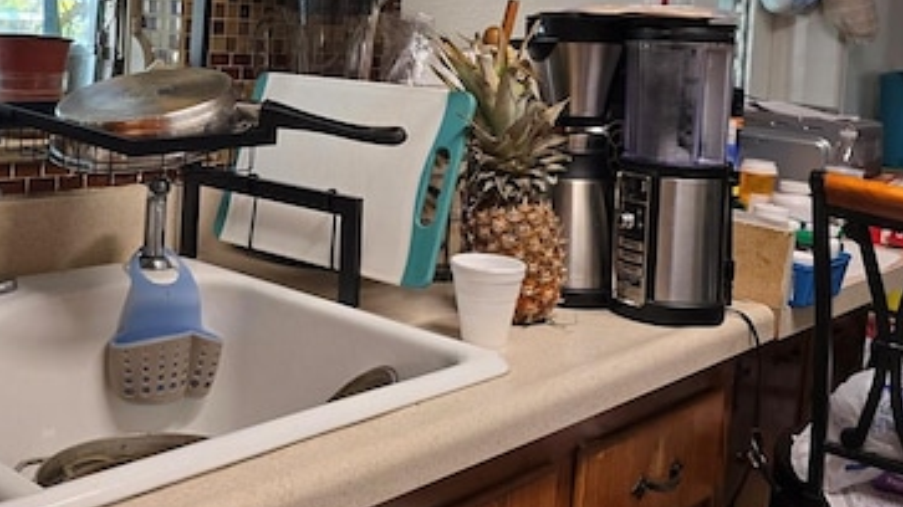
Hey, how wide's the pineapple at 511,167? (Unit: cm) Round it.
Looks like 12 centimeters.
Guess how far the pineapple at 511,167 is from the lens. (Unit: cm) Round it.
Approximately 158 centimeters.
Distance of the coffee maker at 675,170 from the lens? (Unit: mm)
Roughly 1636 millimeters.
